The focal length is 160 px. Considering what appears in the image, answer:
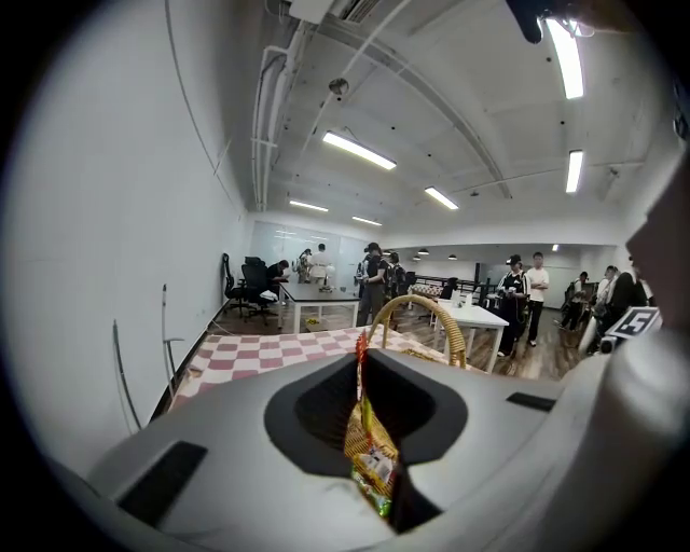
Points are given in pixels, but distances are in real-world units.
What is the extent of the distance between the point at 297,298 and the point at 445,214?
500.5cm

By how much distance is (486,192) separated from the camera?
11.031ft

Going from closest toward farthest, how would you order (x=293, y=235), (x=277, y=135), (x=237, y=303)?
(x=277, y=135) → (x=237, y=303) → (x=293, y=235)

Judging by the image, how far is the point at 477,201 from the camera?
386.2 cm

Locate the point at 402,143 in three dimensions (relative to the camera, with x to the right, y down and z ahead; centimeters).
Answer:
(87.6, -246.0, 263.1)

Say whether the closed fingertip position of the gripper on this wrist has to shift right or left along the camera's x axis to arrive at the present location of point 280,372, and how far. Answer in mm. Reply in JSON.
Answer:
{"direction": "left", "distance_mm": 45}

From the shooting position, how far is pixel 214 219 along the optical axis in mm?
1770

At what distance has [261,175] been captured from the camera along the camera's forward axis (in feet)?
8.577

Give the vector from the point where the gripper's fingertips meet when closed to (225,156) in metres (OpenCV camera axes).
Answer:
(-1.783, -1.586, 1.454)

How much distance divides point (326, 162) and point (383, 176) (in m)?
1.509

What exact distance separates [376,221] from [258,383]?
254.99 inches

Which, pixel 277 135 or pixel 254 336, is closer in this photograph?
pixel 254 336

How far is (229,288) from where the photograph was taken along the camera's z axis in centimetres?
255.2

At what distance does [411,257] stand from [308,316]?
413.0 centimetres

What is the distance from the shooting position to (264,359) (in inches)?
20.08

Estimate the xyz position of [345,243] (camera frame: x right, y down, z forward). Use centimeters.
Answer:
(-43.5, -100.0, 590.6)

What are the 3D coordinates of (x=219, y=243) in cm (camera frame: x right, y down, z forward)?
(-225.9, -44.4, 217.3)

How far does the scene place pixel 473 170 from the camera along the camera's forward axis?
2839 millimetres

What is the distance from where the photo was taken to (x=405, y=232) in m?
5.545

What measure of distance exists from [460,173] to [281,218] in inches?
208.42

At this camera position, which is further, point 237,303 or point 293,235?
point 293,235

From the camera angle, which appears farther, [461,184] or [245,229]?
[245,229]

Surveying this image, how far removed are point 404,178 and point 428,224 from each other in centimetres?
182.9

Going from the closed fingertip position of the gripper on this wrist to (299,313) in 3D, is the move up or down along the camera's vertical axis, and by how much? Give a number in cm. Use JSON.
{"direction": "down", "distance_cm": 37.6}

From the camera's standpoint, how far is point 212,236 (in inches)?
72.66

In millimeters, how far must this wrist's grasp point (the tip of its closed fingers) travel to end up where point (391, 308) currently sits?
133

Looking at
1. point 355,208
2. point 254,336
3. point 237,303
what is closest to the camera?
point 254,336
